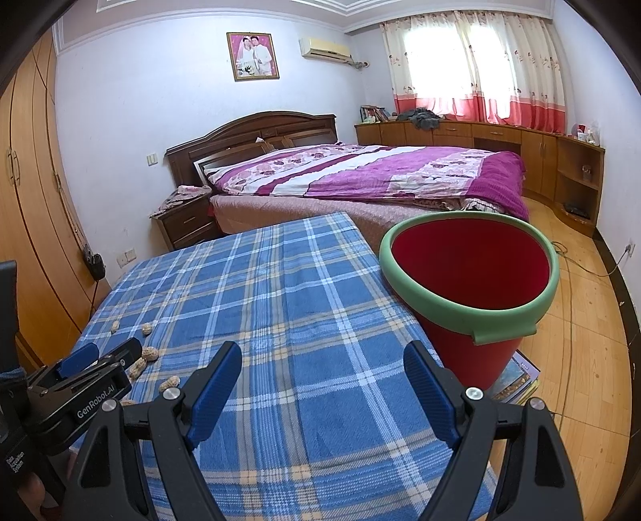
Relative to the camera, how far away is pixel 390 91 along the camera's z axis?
2686mm

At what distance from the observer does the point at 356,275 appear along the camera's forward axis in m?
0.315

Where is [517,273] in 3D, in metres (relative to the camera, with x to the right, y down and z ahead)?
(0.309, -0.008, 0.299)

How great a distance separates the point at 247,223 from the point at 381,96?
10.066 feet

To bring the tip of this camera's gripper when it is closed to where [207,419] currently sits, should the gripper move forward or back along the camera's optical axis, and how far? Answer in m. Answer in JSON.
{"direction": "back", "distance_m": 0.058}

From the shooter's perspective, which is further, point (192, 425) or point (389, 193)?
point (389, 193)

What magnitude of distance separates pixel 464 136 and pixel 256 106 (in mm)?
2335

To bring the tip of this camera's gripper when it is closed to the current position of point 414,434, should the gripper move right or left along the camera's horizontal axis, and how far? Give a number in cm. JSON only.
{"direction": "right", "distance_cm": 6.3}

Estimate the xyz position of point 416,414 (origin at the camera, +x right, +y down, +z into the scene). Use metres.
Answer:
(0.069, 0.098, 0.150)

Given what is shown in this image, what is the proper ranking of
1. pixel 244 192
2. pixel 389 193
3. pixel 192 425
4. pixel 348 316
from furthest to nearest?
pixel 244 192 > pixel 389 193 > pixel 348 316 > pixel 192 425

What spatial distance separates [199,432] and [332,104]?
3.535 metres

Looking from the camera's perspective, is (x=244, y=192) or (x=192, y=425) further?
(x=244, y=192)

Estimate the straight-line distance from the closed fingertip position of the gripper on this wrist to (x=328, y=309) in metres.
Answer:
0.139

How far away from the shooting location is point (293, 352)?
223mm

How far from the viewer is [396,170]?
3.528 ft

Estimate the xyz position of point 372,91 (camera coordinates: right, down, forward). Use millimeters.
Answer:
(775, -2829, 2870)

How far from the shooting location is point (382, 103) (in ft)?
9.551

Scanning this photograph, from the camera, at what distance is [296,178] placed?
131.7cm

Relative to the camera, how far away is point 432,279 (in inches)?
16.20

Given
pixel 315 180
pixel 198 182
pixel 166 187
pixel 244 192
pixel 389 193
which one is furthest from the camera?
pixel 198 182

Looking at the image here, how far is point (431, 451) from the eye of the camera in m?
0.122

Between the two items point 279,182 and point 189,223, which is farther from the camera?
point 189,223

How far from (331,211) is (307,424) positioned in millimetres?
852

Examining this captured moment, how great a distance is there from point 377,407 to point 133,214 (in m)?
2.174

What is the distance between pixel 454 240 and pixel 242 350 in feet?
1.191

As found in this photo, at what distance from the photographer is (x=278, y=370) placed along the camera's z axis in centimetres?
20.9

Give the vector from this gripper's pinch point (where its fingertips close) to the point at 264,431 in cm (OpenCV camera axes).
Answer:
(-4.5, 8.0, 2.9)
